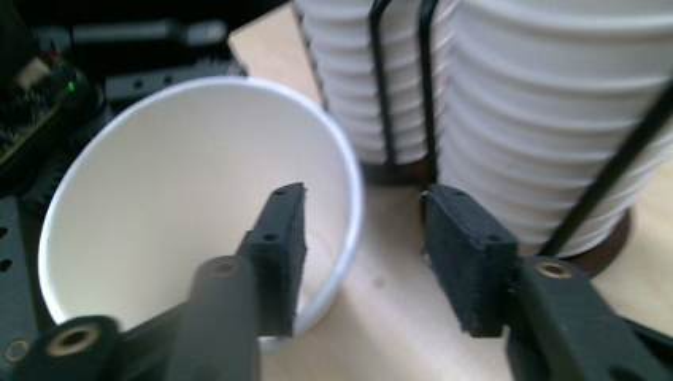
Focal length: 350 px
### How far away from the viewer does point <534, 105> sit (m)? Answer in a sentence.
It's roughly 0.110 m from the lens.

### Point <616, 162> vs point <488, 145>: is the first one nearer the camera?
yes

### Quick one: depth of the cup @ <197, 197> (m)? Answer in a sentence.
The depth is 0.139 m.

### How far is point <123, 103> from where the picture was taken (m)? Tell me briefly.
0.119 m, roughly.

